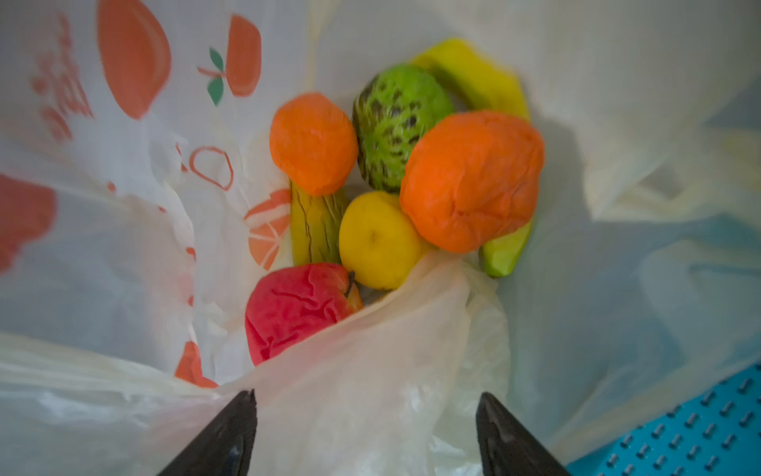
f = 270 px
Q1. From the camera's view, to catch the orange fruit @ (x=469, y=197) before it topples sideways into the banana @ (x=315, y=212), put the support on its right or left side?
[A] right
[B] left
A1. [B]

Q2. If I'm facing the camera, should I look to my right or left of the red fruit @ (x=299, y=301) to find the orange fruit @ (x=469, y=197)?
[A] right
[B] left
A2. [B]

